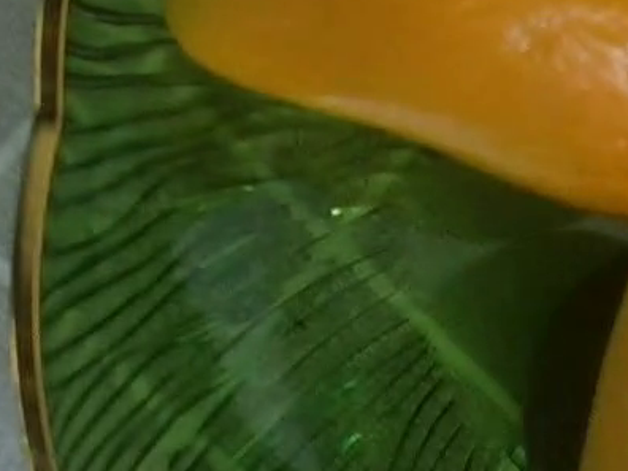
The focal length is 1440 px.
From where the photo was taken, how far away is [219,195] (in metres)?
0.222

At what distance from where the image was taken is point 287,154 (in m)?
0.230

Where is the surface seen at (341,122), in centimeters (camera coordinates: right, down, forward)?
(0.4, -1.8, 23.5)

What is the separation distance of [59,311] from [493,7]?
0.070 meters

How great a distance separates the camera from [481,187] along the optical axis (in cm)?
24.5

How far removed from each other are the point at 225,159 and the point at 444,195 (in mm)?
41

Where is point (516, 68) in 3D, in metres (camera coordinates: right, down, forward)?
(0.027, -0.022, 0.197)

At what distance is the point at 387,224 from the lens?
0.239m

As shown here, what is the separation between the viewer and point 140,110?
208 millimetres

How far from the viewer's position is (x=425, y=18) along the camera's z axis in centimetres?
19.6

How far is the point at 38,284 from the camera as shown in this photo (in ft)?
0.611

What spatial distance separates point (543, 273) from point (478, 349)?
1.7 centimetres

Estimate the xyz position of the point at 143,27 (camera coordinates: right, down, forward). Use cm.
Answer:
(-2.5, -3.0, 20.6)

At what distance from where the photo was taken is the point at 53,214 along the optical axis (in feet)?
0.620

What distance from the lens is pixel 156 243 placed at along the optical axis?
0.212 metres
